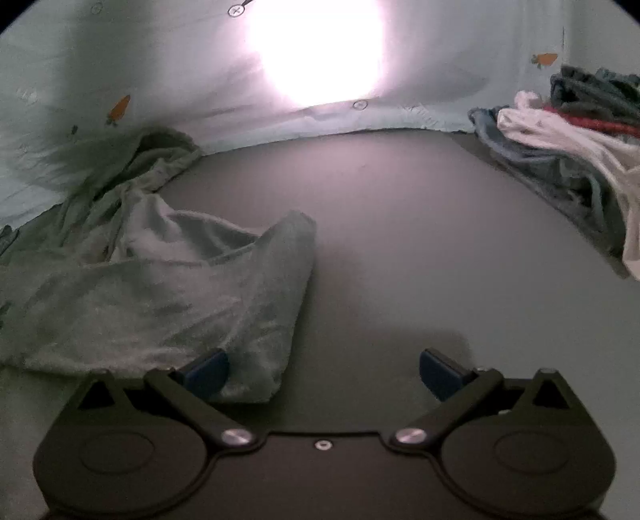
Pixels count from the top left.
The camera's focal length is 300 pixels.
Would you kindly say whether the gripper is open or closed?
It is open
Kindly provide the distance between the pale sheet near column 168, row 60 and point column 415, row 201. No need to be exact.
around 45 cm
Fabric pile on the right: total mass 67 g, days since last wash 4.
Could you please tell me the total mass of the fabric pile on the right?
The total mass of the fabric pile on the right is 67 g.
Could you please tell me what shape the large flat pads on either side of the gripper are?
Roughly round
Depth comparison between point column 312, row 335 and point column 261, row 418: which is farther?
point column 312, row 335
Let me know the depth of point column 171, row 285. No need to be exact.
around 19 cm
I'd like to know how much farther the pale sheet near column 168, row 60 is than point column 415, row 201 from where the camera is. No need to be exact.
around 5 cm
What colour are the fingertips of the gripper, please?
Dark blue
